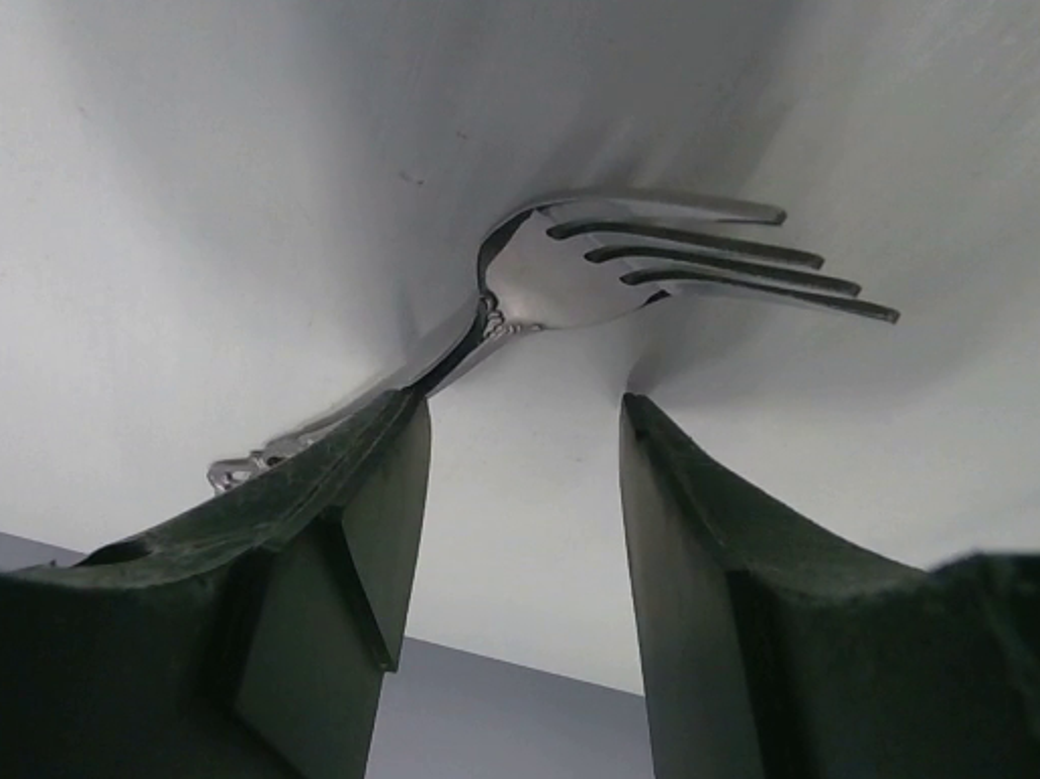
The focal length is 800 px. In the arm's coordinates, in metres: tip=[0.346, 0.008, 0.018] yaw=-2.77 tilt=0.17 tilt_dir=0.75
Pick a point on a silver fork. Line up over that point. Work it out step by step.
Silver fork: pixel (569, 260)
Where the gripper would land: (525, 382)
Offset right in the picture ≈ 0.007 m
Offset up in the picture ≈ 0.040 m
Picture right, in the arm's axes = (cos(yaw), sin(yaw)) = (cos(-2.77), sin(-2.77)) = (-0.932, -0.363)
Picture up, in the arm's axes = (-sin(yaw), cos(yaw)) = (0.363, -0.932)
Move = offset right × picture right + offset up × picture up = 0.007 × (-0.932, -0.363) + 0.040 × (0.363, -0.932) = (0.008, -0.040) m
Target = tip + move = (0.346, 0.008) + (0.008, -0.040) = (0.354, -0.032) m
Length of the move = √(0.008² + (-0.040)²) = 0.041 m
Lined up already (within 0.02 m)? 0.041 ≥ 0.02, so no
